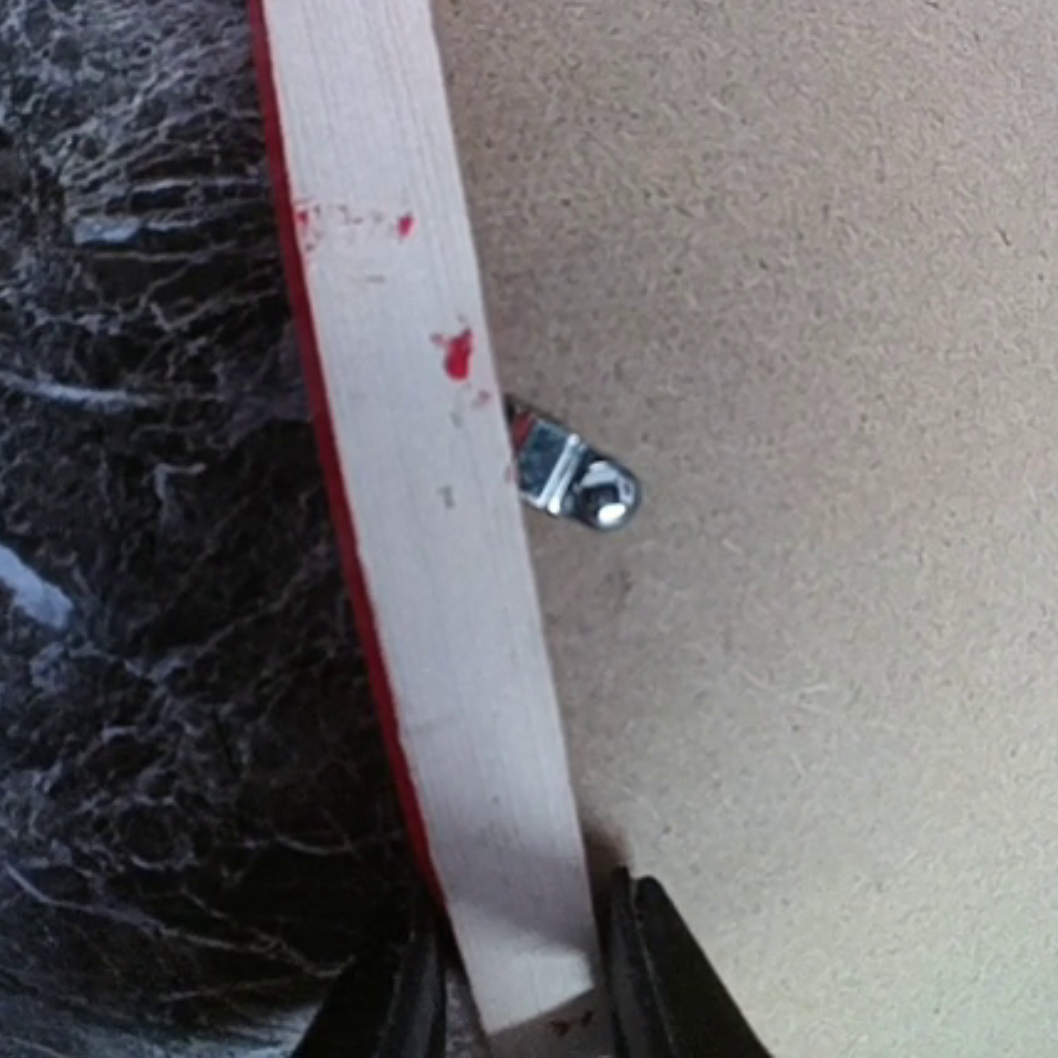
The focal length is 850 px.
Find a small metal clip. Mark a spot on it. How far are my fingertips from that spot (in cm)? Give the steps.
Where the fingertips would meet: pixel (526, 916), depth ≈ 9.2 cm
Small metal clip: pixel (571, 476), depth ≈ 9.3 cm
Forward = object depth - fingertip depth = 9.3 - 9.2 = 0.1 cm
Right of the fingertips ≈ 0.5 cm
Down from the fingertips ≈ -5.3 cm
Straight-line distance = √(forward² + right² + down²) = √(0.1² + 0.5² + (-5.3)²) = 5.3 cm
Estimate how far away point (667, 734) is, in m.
0.098
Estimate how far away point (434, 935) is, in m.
0.085
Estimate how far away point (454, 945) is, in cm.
8.8
